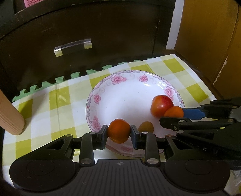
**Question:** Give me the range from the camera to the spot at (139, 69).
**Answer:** 11.6 inches

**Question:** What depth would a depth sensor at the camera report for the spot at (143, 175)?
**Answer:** 1.9 inches

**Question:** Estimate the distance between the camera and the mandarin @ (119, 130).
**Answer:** 5.4 inches

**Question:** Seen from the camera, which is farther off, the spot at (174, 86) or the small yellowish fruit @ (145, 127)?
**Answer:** The spot at (174, 86)

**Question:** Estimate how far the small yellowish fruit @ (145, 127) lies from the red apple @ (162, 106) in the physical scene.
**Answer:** 1.8 inches

